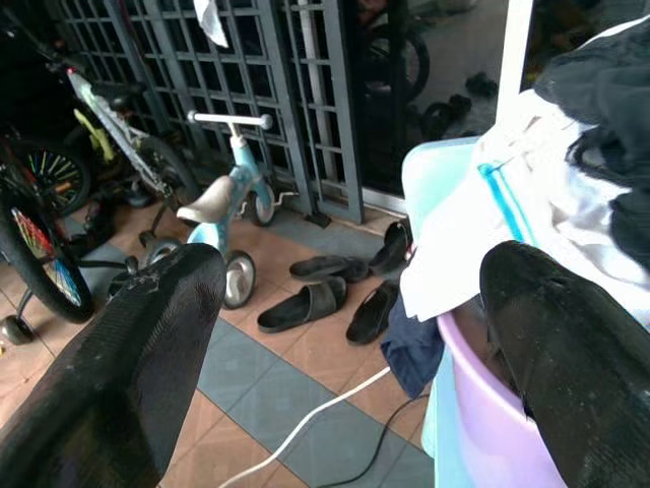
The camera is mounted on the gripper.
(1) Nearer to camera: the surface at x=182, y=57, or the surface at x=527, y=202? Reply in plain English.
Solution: Looks like the surface at x=527, y=202.
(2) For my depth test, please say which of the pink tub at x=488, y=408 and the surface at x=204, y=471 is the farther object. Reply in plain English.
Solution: Farther: the surface at x=204, y=471
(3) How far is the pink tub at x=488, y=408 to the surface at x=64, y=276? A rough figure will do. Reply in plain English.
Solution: That's roughly 1292 mm.
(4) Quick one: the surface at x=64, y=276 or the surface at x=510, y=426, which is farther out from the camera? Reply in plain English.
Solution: The surface at x=64, y=276 lies farther out.
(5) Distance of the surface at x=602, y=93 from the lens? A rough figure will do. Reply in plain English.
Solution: Around 256 mm.
